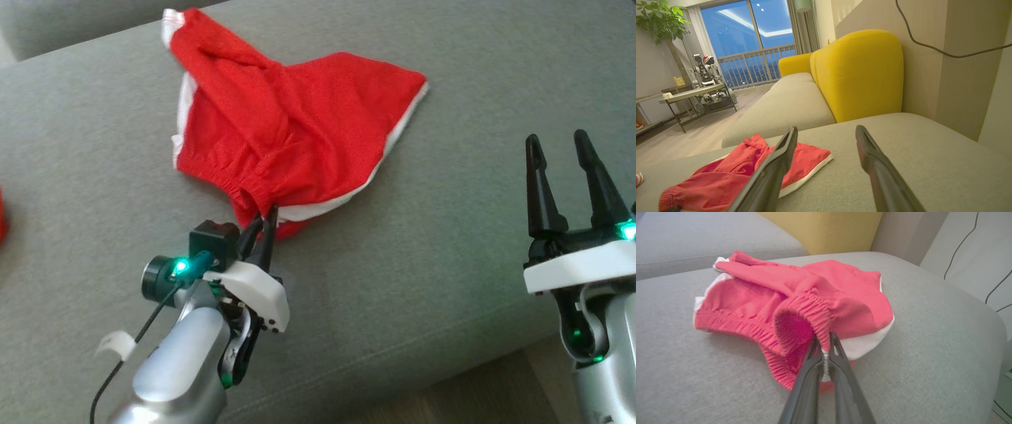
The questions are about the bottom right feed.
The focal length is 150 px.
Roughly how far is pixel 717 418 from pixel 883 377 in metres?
0.160

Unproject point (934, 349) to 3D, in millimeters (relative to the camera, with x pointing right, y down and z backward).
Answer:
(164, 46, -217)

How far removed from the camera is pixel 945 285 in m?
0.402

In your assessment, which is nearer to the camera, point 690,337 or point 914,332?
point 690,337

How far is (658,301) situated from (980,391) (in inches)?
17.97

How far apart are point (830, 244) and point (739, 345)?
522mm

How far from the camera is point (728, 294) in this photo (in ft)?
0.562

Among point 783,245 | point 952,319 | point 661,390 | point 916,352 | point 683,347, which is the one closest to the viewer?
point 661,390

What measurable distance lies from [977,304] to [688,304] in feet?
1.964

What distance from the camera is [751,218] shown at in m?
0.653

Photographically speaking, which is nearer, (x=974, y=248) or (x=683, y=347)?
(x=683, y=347)

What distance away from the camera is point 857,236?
596 millimetres

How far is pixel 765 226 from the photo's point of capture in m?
0.602

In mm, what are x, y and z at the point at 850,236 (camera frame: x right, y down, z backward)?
(104, -326, -576)

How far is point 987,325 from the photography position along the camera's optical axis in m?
0.297

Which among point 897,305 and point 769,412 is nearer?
point 769,412

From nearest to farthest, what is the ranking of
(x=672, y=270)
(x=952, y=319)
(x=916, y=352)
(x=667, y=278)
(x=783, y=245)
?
1. (x=916, y=352)
2. (x=667, y=278)
3. (x=952, y=319)
4. (x=672, y=270)
5. (x=783, y=245)

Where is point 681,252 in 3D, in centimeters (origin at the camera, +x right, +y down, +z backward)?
(-37.9, -17.4, -36.8)

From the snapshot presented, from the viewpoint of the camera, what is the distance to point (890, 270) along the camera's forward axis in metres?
0.416

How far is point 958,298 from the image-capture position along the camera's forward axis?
36.0 centimetres

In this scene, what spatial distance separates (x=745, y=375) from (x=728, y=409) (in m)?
0.029

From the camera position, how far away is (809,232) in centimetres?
55.7

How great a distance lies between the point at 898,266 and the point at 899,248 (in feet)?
0.682
